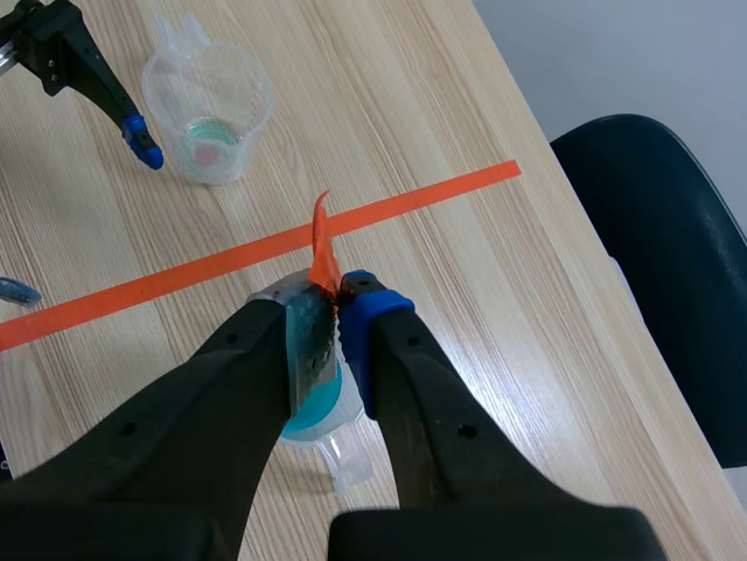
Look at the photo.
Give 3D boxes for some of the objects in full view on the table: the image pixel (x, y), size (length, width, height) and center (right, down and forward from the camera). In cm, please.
clear plastic cup: [209, 102], [17.8, 9.6, 8.4], [-14.2, -17.7, 39.4] cm

